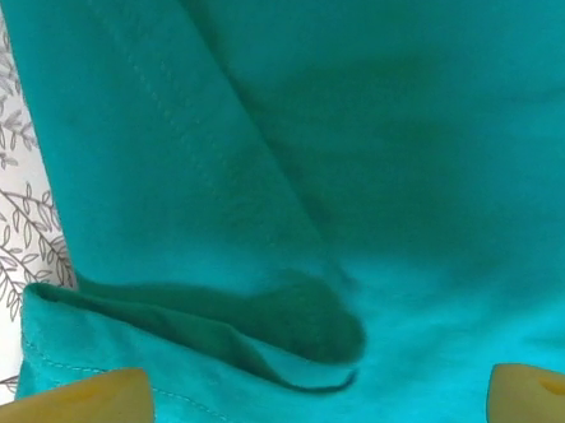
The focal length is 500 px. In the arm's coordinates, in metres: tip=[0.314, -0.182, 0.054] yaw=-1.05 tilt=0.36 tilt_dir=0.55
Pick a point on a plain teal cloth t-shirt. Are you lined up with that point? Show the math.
Plain teal cloth t-shirt: pixel (378, 149)
Going straight down, the gripper lands at: (320, 322)
Error right in the picture: about 0.016 m
Error up in the picture: about 0.046 m
Picture right, in the arm's axes = (cos(yaw), sin(yaw)) = (cos(-1.05), sin(-1.05)) = (0.498, -0.867)
Picture up, in the arm's axes = (-sin(yaw), cos(yaw)) = (0.867, 0.498)
Move = error right * picture right + error up * picture up = 0.016 * (0.498, -0.867) + 0.046 * (0.867, 0.498) = (0.048, 0.009) m
Target = tip + move = (0.314, -0.182) + (0.048, 0.009) = (0.362, -0.173) m
Length of the move = sqrt(0.048^2 + 0.009^2) = 0.049 m
Lined up (within 0.02 m)? 0.049 >= 0.02, so no
